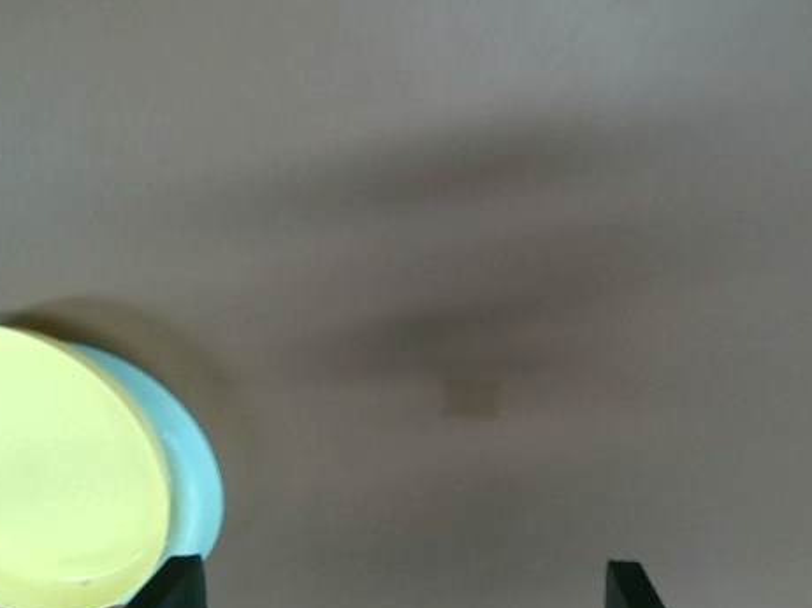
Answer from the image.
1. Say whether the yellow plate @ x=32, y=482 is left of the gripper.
Yes.
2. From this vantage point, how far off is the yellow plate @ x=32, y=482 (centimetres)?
About 39.2 centimeters.
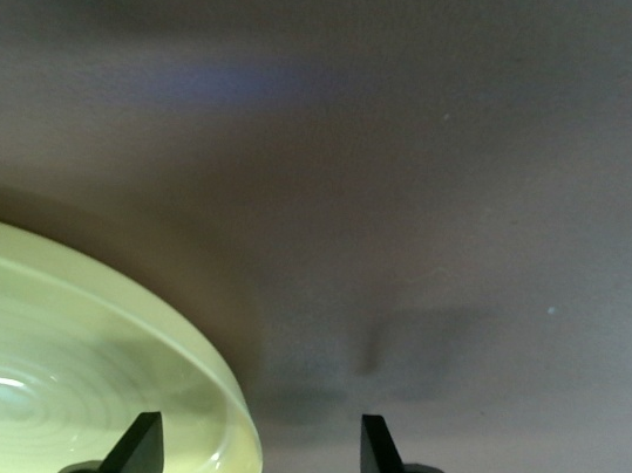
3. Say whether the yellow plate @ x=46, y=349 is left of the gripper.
Yes.
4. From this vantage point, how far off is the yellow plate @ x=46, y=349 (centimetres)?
About 13.6 centimeters.
